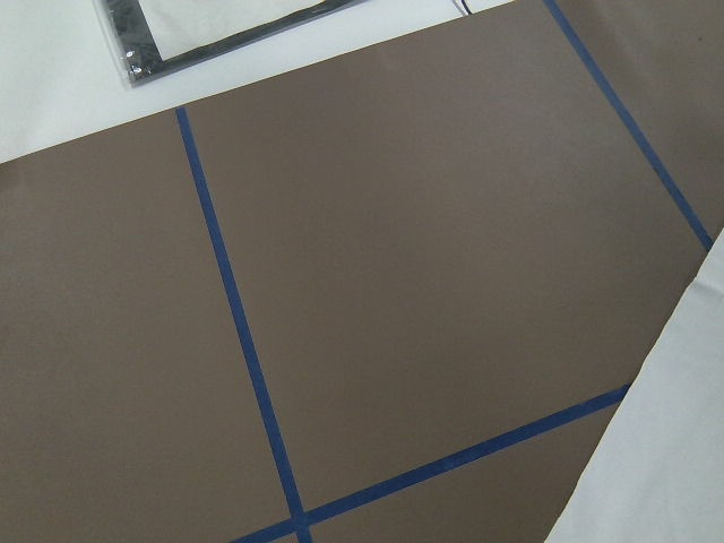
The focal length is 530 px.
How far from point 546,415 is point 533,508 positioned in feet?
0.227

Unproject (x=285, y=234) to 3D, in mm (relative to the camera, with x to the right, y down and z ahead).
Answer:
(-69, -36, 473)

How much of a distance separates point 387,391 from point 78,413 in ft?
0.821

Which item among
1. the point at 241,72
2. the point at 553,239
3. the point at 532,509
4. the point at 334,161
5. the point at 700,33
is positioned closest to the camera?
the point at 532,509

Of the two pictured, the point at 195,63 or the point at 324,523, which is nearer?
the point at 324,523

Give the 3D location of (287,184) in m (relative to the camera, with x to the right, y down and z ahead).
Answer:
(-0.070, -0.084, 0.491)

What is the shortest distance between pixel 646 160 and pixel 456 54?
21.0 cm

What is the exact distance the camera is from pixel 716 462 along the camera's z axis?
0.396 metres

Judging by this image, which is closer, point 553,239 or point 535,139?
point 553,239

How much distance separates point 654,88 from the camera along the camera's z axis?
20.24 inches

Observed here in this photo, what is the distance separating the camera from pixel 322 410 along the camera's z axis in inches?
16.52

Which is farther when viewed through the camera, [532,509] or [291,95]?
[291,95]

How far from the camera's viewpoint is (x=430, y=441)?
1.341ft

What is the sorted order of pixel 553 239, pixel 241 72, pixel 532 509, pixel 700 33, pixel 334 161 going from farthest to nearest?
pixel 241 72, pixel 700 33, pixel 334 161, pixel 553 239, pixel 532 509

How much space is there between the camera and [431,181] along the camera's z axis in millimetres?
487

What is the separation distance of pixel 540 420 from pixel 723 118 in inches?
13.64

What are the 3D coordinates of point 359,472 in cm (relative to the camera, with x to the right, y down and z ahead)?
(-0.3, 15.1, 40.3)

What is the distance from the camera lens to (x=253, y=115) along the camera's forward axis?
51.8 cm

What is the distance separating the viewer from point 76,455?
0.414 metres

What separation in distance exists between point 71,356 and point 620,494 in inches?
17.67

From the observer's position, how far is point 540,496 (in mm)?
393

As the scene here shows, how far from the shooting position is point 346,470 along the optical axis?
404 mm

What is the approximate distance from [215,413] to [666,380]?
14.20 inches
